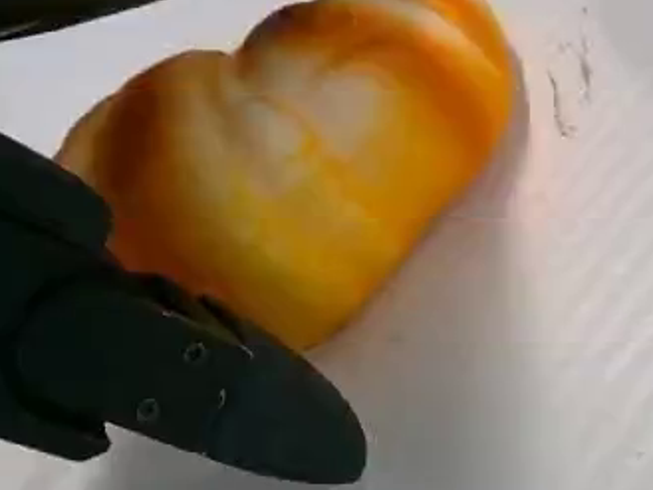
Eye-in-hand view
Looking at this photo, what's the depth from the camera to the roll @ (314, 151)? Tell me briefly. It's roughly 12.0 cm from the lens.
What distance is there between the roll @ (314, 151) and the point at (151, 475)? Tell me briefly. Close to 7.2 cm.
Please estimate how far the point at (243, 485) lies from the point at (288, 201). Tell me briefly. About 5.2 cm.
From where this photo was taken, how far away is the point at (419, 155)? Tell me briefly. The depth is 12.7 cm.
